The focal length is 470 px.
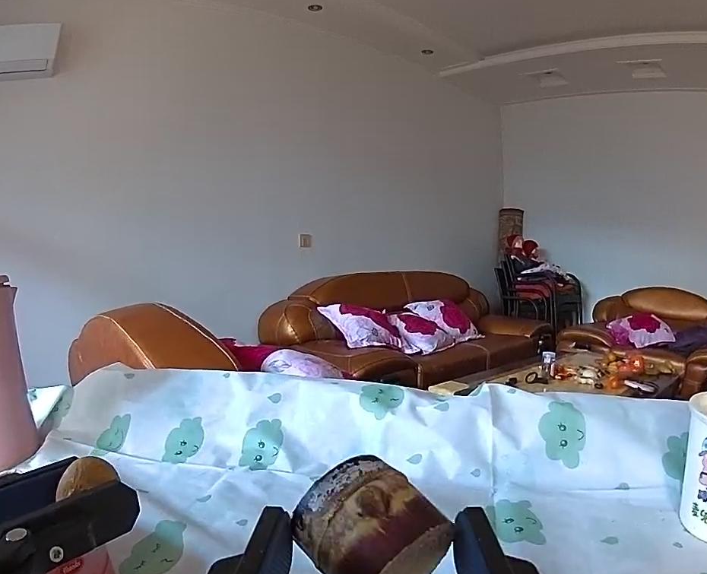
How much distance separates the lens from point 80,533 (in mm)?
105

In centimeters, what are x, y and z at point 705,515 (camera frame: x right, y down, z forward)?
(25.4, 14.6, 23.3)

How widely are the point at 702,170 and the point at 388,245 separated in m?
2.94

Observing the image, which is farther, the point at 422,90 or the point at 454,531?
the point at 422,90

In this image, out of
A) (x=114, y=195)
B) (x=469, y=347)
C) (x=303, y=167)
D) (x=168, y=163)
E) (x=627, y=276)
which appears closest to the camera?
(x=114, y=195)

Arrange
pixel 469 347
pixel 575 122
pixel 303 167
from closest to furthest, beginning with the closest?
pixel 469 347 < pixel 303 167 < pixel 575 122

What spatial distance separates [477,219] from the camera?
175.34 inches

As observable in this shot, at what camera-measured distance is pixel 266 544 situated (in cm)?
9.0

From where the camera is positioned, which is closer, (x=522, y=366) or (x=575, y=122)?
(x=522, y=366)

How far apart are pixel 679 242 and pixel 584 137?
1389mm

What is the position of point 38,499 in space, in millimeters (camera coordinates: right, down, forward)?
(-115, 68, 126)

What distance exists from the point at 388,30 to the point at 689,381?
3298 millimetres

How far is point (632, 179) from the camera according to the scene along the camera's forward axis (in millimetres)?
3768

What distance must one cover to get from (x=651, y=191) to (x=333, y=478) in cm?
455.6

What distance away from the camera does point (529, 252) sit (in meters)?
4.28

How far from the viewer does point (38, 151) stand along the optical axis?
6.607 ft

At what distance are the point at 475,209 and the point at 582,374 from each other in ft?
9.23

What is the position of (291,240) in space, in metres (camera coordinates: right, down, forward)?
(-0.409, -0.317, 3.101)

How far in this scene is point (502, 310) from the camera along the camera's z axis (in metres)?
4.34

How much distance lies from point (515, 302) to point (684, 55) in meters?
2.80

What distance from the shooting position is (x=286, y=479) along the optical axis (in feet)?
1.23

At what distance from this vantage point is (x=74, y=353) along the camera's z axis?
68.64 inches

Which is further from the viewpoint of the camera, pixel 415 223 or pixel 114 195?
pixel 415 223
